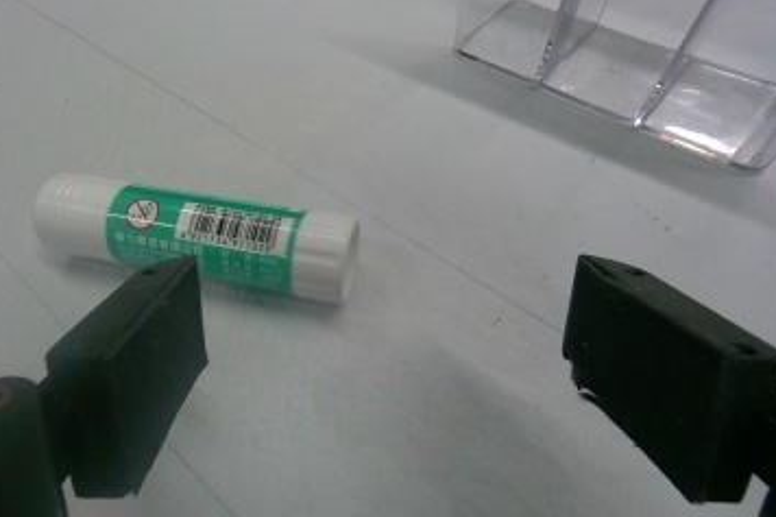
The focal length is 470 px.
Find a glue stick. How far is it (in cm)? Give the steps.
Pixel: (267, 247)
Endpoints: (35, 208), (353, 261)
Apparent span = √((353 - 35)² + (261 - 208)²) = 322 px
Physical span ≈ 9.7 cm
Depth = focal length · physical span / apparent span = 470 · 9.7 / 322 = 14.2 cm
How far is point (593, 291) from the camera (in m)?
0.09
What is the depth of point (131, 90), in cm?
21.0
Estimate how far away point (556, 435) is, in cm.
12.2
